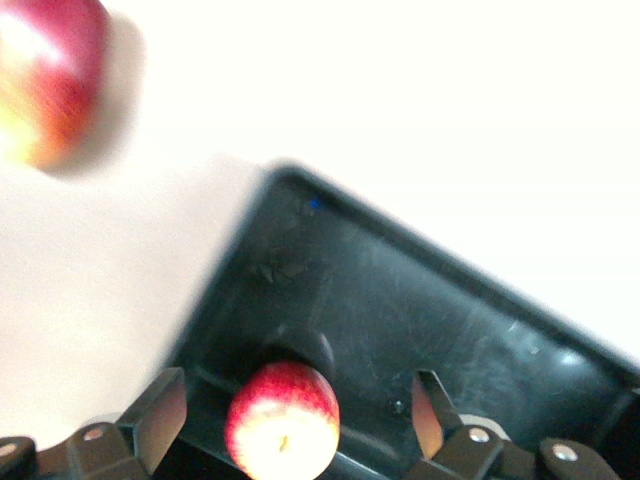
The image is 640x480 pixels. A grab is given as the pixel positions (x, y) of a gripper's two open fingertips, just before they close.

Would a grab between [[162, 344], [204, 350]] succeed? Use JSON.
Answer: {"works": true}

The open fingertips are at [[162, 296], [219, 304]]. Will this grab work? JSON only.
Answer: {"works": false, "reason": "slips"}

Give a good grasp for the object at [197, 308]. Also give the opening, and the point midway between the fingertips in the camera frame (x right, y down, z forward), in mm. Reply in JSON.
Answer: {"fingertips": [[149, 331], [219, 357]], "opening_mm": 56, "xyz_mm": [-105, 76, 293]}

